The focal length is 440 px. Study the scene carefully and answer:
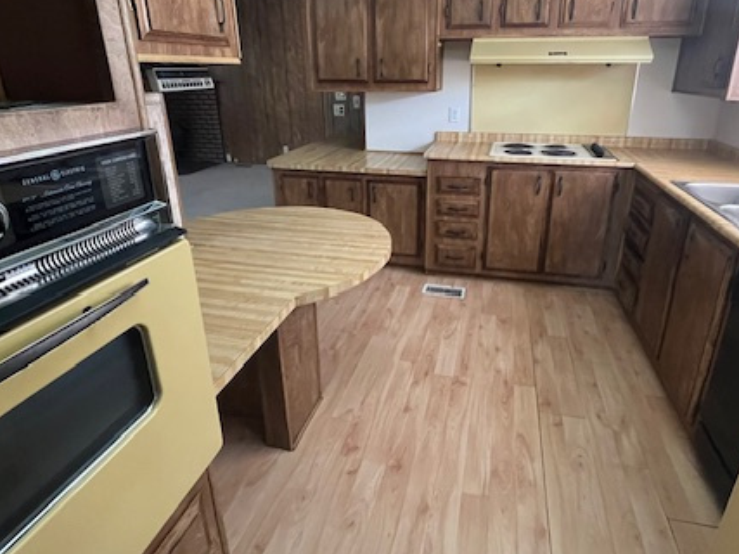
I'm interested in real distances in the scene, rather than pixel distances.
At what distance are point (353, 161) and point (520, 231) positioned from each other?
1.36m

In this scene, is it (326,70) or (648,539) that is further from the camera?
(326,70)

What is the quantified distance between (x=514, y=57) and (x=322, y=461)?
2.62 m

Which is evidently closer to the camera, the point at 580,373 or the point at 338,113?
the point at 580,373

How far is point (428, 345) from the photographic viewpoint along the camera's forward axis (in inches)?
104

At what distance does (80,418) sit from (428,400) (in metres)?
1.75

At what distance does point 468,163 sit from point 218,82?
480cm

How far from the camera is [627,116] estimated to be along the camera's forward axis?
9.85 ft

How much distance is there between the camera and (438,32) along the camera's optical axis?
2871mm

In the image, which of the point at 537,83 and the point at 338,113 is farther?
the point at 338,113

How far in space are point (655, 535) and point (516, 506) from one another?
0.47 m

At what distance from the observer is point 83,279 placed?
2.04 feet

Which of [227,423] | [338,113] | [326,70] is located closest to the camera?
[227,423]

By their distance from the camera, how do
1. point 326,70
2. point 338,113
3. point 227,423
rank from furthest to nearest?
point 338,113 > point 326,70 > point 227,423

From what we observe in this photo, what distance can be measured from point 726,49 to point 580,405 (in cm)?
210

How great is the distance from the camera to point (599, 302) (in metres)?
2.98

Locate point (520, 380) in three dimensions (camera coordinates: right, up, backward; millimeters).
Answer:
(801, -526, -2339)

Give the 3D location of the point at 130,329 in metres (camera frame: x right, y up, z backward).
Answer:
(-0.37, -0.08, -0.73)

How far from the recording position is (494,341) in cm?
263

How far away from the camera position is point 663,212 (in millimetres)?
2170

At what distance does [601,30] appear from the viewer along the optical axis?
8.44 ft

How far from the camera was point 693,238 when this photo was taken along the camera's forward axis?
184 centimetres

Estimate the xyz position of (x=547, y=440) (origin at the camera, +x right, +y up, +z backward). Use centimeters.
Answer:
(79, -71, -198)
